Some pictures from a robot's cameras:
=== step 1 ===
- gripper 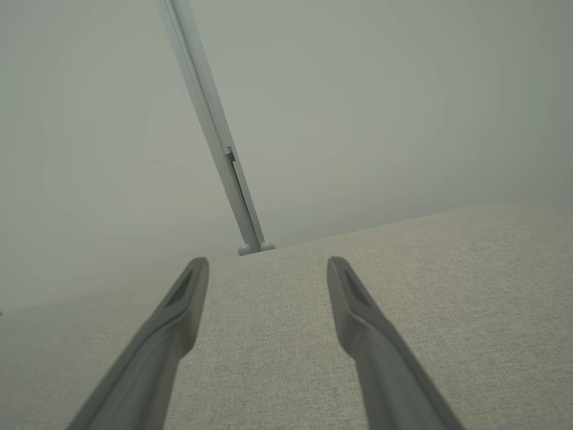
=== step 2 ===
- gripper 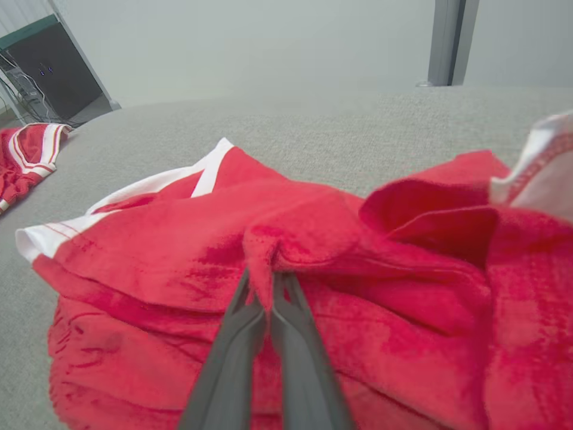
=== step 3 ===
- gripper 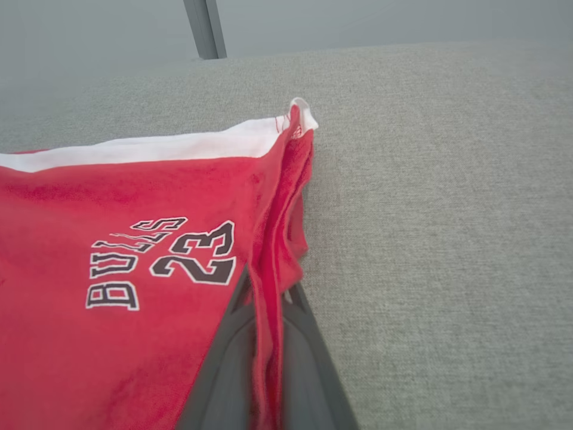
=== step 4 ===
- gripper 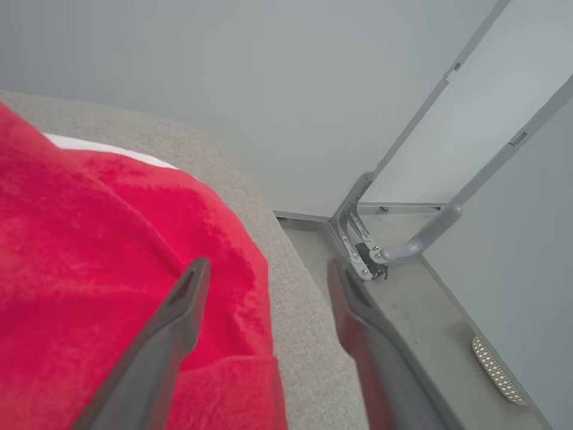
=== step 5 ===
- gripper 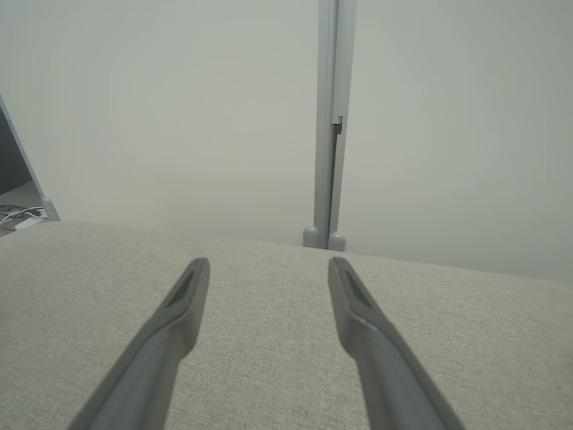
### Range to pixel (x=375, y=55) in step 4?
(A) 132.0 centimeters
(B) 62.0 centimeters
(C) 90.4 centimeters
(B) 62.0 centimeters

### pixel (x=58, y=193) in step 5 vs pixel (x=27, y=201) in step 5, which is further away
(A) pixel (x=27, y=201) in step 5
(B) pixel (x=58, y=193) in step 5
(A) pixel (x=27, y=201) in step 5

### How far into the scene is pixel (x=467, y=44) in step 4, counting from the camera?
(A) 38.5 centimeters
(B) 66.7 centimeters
(B) 66.7 centimeters

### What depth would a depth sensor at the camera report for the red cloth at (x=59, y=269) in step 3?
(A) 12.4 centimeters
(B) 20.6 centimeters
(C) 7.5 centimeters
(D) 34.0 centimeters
(A) 12.4 centimeters

